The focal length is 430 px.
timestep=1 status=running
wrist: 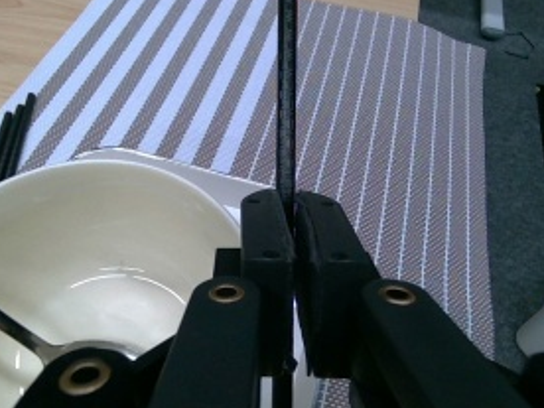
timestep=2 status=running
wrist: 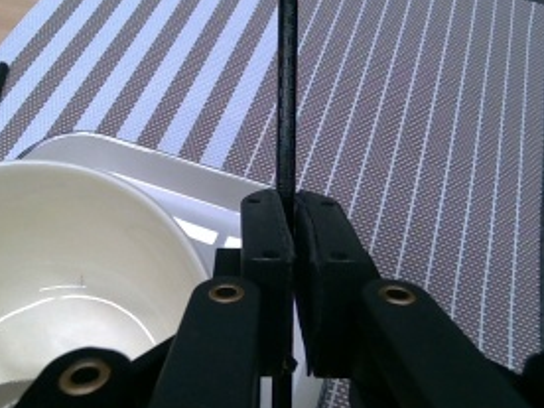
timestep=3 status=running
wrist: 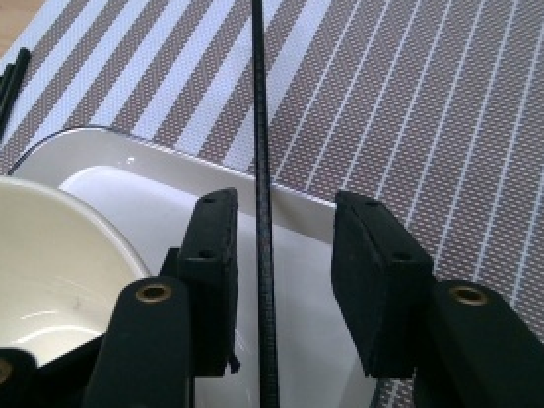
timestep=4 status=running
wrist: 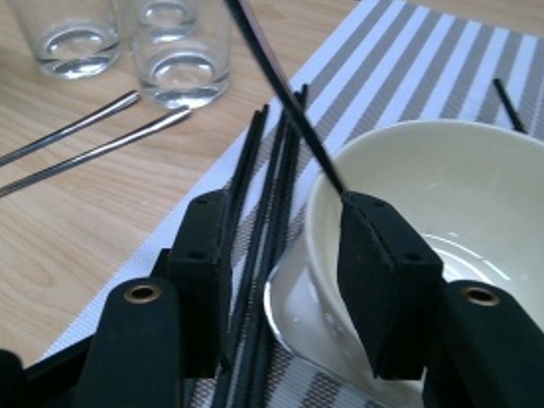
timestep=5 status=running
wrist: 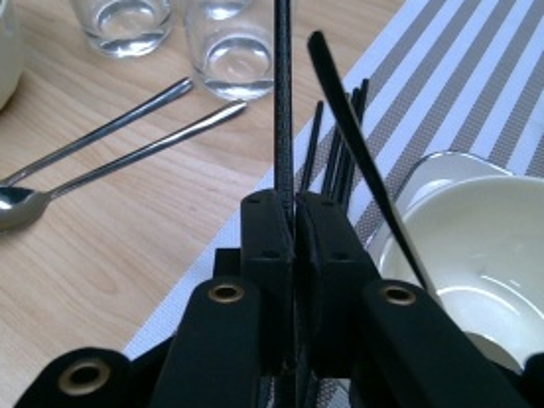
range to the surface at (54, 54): 30.0 cm
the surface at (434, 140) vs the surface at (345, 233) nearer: the surface at (345, 233)
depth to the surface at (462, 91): 29.7 cm
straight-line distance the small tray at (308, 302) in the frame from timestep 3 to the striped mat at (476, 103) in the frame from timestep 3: 10.3 cm
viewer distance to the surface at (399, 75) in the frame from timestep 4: 32.5 cm
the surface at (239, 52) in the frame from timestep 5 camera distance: 24.9 cm
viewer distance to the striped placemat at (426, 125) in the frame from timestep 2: 22.1 cm
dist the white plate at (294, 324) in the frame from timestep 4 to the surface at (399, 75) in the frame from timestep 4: 21.7 cm
